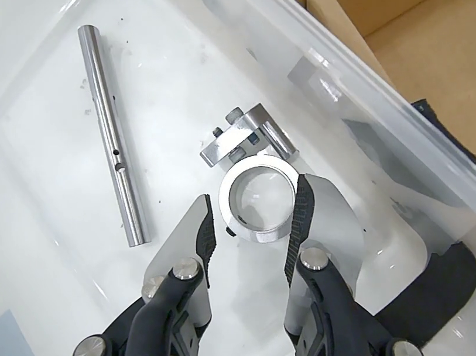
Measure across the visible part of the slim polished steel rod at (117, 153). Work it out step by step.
Actual span ~ 15.2 cm
Endpoints: (85, 25), (140, 244)
Span in the image = sqrt((140 - 85)**2 + (244 - 25)**2) = 226 px
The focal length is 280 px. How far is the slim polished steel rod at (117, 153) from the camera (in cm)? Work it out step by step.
Depth = focal length * actual span / span in the image = 280 * 15.2 / 226 = 18.8 cm
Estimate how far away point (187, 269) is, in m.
0.09
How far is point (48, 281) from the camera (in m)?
0.21
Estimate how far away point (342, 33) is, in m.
0.10
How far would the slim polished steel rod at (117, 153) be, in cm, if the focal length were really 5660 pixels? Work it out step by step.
Depth = focal length * actual span / span in the image = 5660 * 15.2 / 226 = 380.7 cm
